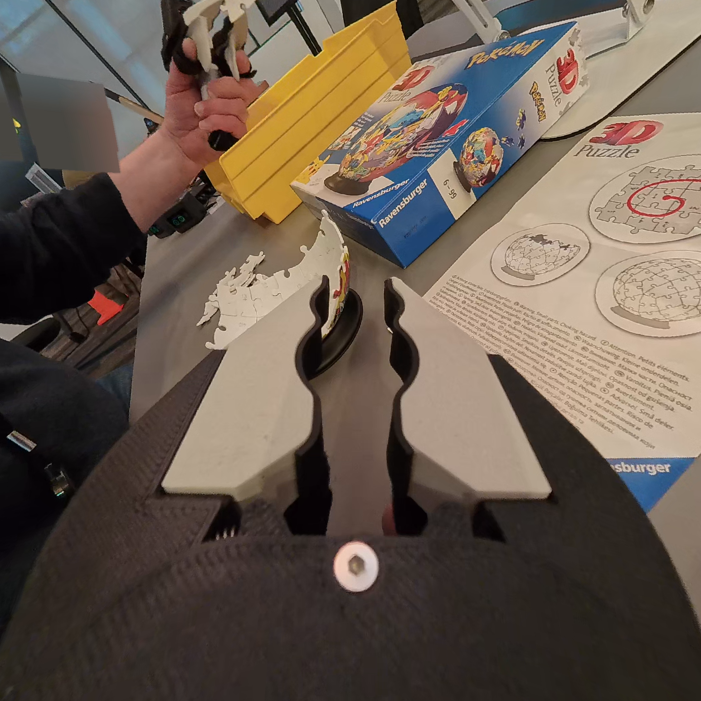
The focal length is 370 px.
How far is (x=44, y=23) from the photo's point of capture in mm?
3246

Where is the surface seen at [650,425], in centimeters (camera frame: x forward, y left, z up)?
(13.2, -10.7, -2.5)

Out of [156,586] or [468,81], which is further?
[468,81]

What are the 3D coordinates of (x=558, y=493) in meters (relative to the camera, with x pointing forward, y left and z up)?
(0.065, -0.036, -0.024)

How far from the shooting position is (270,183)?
431mm

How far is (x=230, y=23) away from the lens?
1.237 ft

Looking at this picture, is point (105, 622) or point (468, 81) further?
point (468, 81)

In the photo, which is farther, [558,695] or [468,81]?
[468,81]

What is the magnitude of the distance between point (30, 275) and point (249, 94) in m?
0.379

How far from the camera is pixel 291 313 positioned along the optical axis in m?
0.109

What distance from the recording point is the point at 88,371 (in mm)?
2797

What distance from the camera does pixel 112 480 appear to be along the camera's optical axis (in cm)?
6.7

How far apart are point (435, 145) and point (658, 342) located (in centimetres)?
17.8

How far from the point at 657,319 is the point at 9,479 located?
38.4 cm

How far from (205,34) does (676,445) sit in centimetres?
53.1

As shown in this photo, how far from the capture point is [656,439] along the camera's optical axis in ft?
0.425

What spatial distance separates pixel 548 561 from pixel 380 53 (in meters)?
0.523

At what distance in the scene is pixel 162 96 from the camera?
3.874 m

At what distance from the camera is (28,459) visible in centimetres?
27.5

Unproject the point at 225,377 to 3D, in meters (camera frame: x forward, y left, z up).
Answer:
(0.087, 0.030, -0.006)

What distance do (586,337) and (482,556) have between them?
143mm
